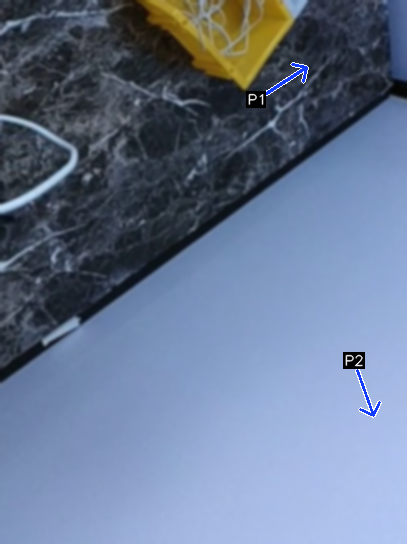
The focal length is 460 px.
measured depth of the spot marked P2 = 46 cm
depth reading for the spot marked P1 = 66 cm
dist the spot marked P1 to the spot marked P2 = 52 cm
